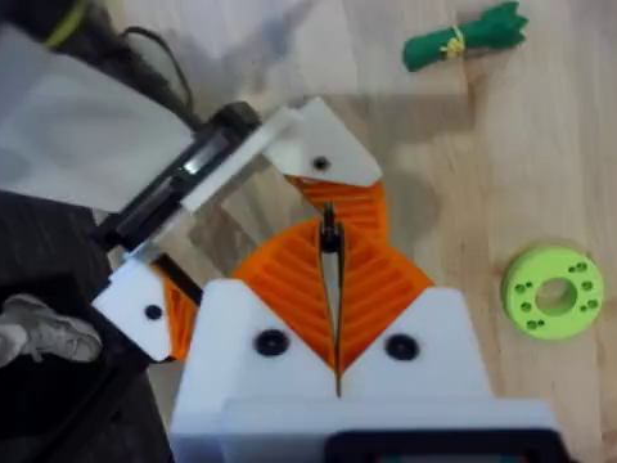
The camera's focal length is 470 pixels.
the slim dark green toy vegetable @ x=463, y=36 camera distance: 14.6 in
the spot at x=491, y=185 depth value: 16.5 in
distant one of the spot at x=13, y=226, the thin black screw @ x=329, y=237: The spot at x=13, y=226
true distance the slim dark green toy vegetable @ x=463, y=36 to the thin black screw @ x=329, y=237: 10.7 in
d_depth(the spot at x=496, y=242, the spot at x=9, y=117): 10.8 in
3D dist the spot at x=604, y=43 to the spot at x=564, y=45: 1.3 in
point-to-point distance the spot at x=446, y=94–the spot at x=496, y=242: 5.7 in
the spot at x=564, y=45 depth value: 15.2 in
